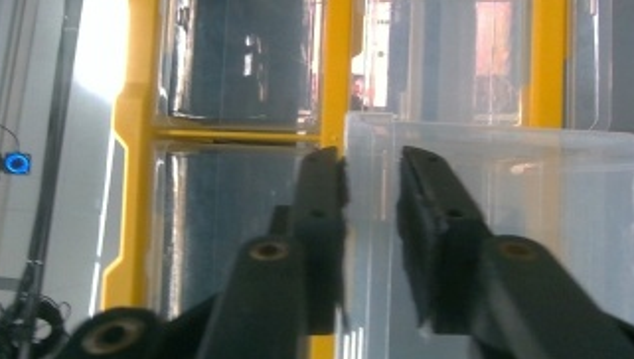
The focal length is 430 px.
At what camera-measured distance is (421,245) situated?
8.4 cm

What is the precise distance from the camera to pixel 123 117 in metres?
0.200

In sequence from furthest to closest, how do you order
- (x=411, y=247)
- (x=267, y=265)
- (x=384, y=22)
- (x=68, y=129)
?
(x=68, y=129) > (x=384, y=22) > (x=411, y=247) > (x=267, y=265)

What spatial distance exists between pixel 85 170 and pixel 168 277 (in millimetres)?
1904

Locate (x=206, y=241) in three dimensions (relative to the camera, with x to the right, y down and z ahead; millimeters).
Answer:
(-54, 30, 214)

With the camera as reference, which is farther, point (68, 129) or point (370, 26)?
point (68, 129)

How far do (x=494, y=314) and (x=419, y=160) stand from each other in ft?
0.131

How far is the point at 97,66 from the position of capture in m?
1.950

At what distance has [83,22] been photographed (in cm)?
199.2

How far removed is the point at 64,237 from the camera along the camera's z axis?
1823mm

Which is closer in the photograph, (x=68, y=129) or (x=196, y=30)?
(x=196, y=30)

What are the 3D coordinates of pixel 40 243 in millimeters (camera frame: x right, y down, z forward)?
(-1068, 247, 1688)

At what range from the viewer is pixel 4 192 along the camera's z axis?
6.549ft

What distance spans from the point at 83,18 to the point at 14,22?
0.394 m

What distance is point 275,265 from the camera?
0.069m

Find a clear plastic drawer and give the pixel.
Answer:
(500, 217)

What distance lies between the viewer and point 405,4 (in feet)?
0.633

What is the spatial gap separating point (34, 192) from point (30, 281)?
480 millimetres
